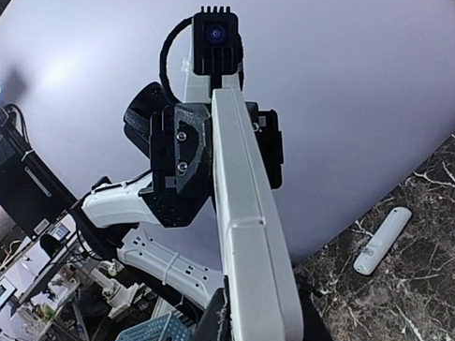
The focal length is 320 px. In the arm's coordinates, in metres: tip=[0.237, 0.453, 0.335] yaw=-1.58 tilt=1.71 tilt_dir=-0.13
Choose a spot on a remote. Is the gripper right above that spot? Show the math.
Remote: pixel (248, 250)
Where the gripper would land: below the image
Error right in the image ≈ 0.014 m
Error up in the image ≈ -0.006 m, ignoring height (the point only appears above the landing spot because of the viewpoint)
Image right, in the arm's axes = (cos(yaw), sin(yaw)) = (cos(-1.58), sin(-1.58)) = (-0.009, -1.000)
Image up, in the arm's axes = (-sin(yaw), cos(yaw)) = (1.000, -0.009)
Move = error right × image right + error up × image up = 0.014 × (-0.009, -1.000) + (-0.006) × (1.000, -0.009) = (-0.006, -0.014) m
Goal = tip + move = (0.237, 0.453) + (-0.006, -0.014) = (0.231, 0.439) m
Distance to move = √((-0.006)² + (-0.014)²) = 0.015 m
Lined up (within 0.02 m)? 0.015 < 0.02, so yes
